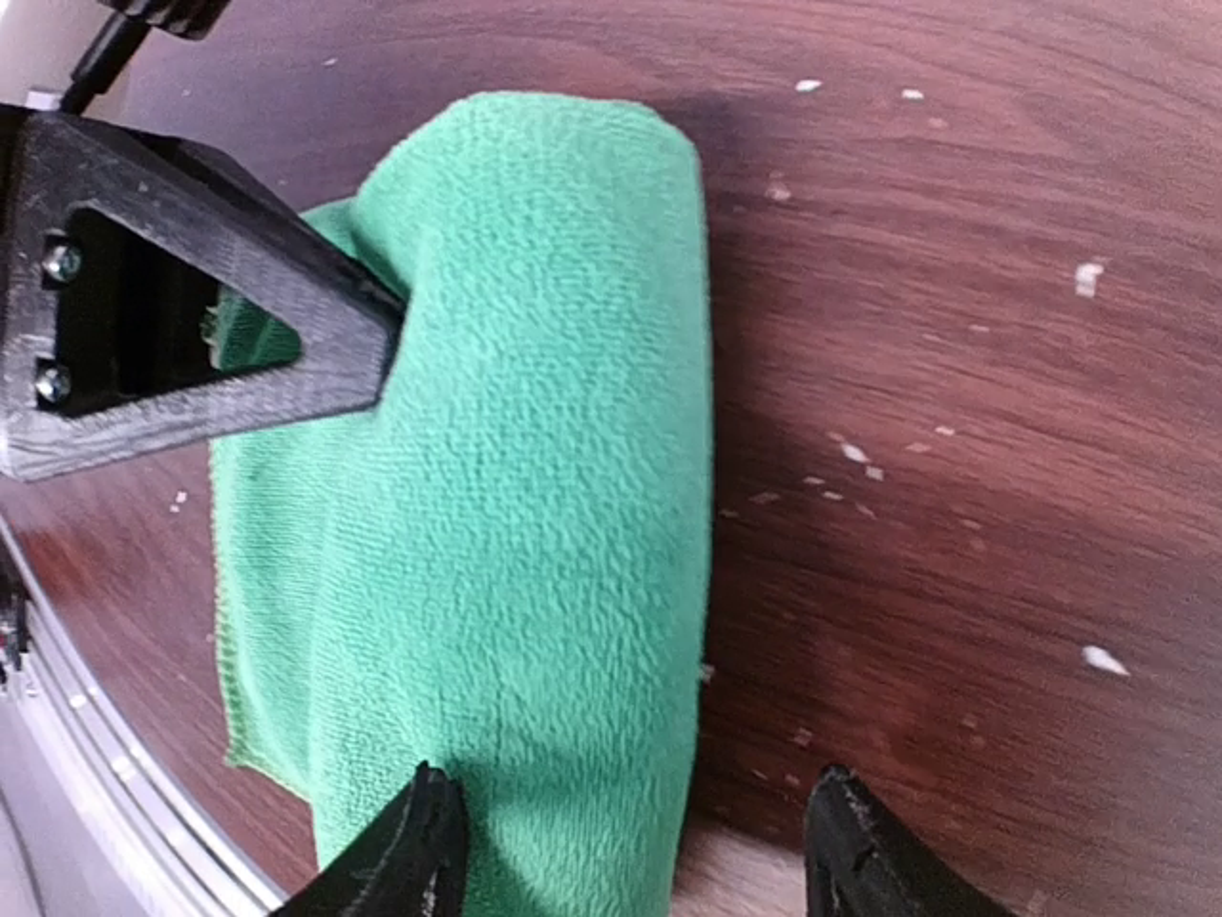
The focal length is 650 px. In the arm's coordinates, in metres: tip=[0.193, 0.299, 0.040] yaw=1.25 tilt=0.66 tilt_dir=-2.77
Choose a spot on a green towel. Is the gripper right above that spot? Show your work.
Green towel: at (464, 568)
Spot straight below the gripper: (631, 801)
Gap right in the picture ≈ -0.019 m
Gap up in the picture ≈ 0.038 m
Picture right, in the arm's axes = (cos(yaw), sin(yaw)) = (cos(1.25), sin(1.25)) = (0.315, 0.949)
Picture up, in the arm's axes = (-sin(yaw), cos(yaw)) = (-0.949, 0.315)
Move = gap right × picture right + gap up × picture up = -0.019 × (0.315, 0.949) + 0.038 × (-0.949, 0.315) = (-0.042, -0.006) m
Target = tip + move = (0.193, 0.299) + (-0.042, -0.006) = (0.151, 0.293) m
Length of the move = √((-0.042)² + (-0.006)²) = 0.042 m
Lined up (within 0.02 m)? 0.042 ≥ 0.02, so no
